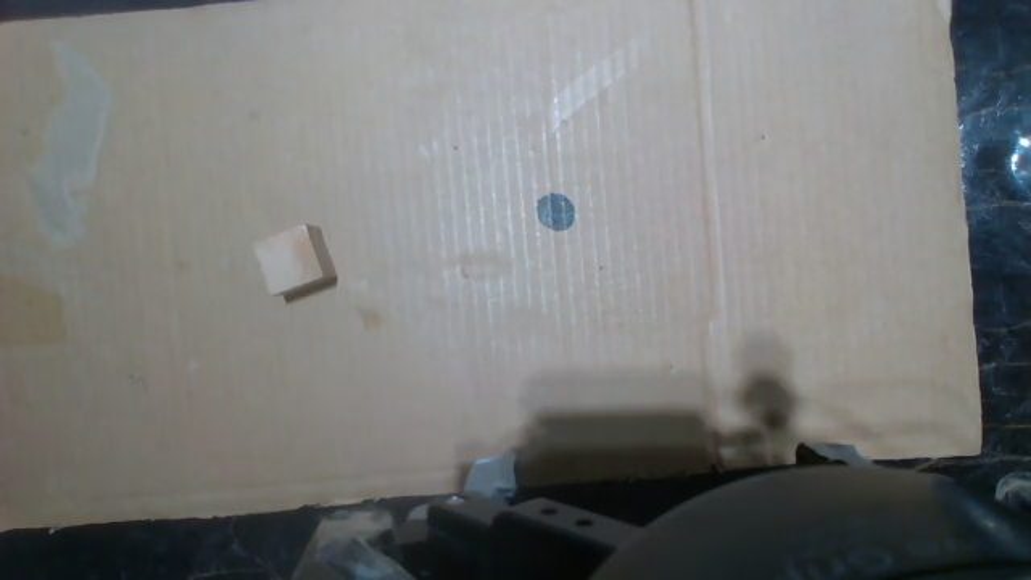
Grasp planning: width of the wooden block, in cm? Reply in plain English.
It's about 3.5cm across.
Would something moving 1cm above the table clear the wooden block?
Nope.
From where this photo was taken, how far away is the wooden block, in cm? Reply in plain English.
Maybe 39.3cm.
